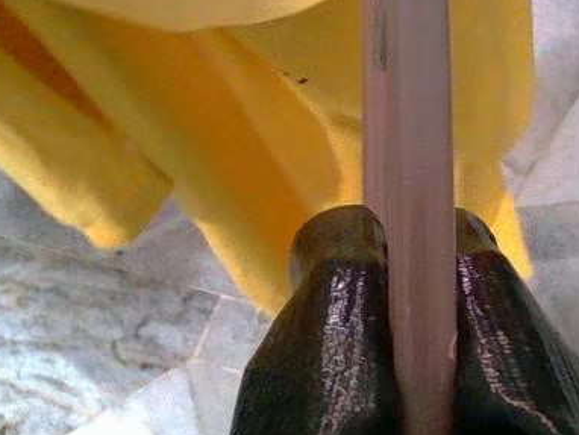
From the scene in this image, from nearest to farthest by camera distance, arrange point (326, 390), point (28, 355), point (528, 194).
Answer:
point (326, 390) < point (528, 194) < point (28, 355)

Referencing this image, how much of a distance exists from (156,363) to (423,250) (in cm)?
82.1

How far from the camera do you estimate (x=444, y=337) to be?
0.205ft

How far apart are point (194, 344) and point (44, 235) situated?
1.061 ft

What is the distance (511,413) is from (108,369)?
0.871m

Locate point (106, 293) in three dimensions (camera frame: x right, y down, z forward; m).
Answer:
(-0.257, 0.109, 0.910)

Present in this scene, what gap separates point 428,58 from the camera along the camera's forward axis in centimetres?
7.2

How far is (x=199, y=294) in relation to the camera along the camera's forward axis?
857mm

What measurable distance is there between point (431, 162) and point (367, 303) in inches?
0.70

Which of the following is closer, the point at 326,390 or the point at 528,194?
the point at 326,390

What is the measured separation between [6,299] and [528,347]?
101.5 cm

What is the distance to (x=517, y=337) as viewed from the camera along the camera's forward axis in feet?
0.199

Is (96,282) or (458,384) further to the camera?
(96,282)

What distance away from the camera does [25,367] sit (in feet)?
2.988

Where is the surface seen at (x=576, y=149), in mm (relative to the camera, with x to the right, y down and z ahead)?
(372, -89, 759)

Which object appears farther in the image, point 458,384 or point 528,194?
point 528,194

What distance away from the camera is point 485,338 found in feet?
0.200

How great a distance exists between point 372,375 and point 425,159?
25 mm

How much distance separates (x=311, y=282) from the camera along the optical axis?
0.071 meters

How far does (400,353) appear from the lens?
6.2 centimetres

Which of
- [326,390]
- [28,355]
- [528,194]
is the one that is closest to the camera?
[326,390]

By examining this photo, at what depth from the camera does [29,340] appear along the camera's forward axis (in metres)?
0.926

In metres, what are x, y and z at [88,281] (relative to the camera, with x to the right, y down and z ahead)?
(-0.287, 0.093, 0.928)
